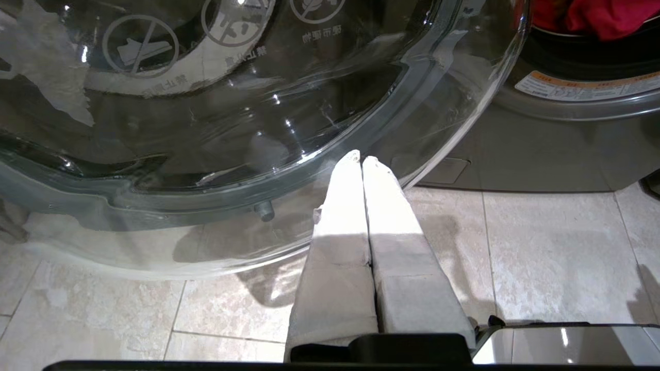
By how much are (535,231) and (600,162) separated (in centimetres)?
19.3

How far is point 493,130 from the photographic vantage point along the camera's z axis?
1.984 feet

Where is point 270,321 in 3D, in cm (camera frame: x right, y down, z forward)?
(-12.0, 26.8, 69.1)

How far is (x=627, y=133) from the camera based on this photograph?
60.0 centimetres

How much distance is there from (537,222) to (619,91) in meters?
0.337

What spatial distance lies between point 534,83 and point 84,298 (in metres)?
0.955

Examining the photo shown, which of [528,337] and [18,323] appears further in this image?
[18,323]

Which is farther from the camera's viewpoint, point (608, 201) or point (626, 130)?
point (608, 201)

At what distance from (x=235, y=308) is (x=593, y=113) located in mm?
754

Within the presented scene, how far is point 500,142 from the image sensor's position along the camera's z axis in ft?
2.082

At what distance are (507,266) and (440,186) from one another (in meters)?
0.228

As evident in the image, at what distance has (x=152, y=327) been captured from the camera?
0.686 m

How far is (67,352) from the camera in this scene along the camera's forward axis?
0.666 metres

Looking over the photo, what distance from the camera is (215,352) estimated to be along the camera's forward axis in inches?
26.23

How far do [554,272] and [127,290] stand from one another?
0.924 meters

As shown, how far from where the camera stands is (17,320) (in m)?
0.696

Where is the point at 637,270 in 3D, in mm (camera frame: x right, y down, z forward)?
(674, 175, 733)

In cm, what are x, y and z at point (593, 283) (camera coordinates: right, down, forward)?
(56.8, 20.0, 72.1)

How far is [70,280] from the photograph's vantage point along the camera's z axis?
0.731 metres

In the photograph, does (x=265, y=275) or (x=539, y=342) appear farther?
(x=265, y=275)

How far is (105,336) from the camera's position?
679mm
